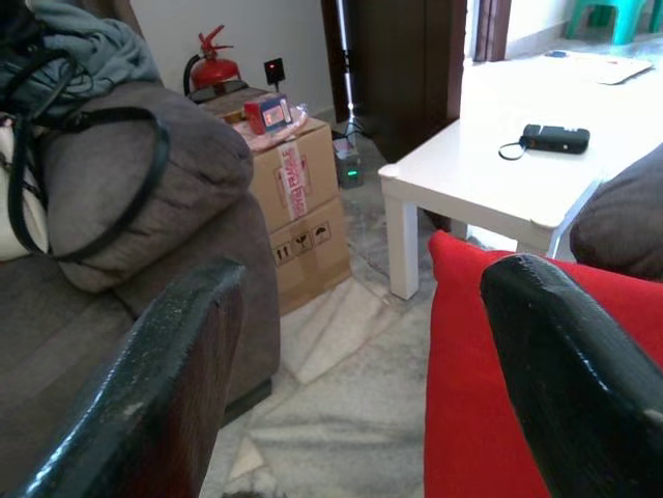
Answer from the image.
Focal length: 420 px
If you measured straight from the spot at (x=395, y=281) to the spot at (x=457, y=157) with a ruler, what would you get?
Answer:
Around 33.7cm.
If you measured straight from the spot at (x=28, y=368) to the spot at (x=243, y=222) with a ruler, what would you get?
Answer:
Around 32.6cm.
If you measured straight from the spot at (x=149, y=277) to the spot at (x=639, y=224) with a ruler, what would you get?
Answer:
Around 55.0cm.
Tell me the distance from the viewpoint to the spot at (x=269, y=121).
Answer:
Estimated at 85.3cm.
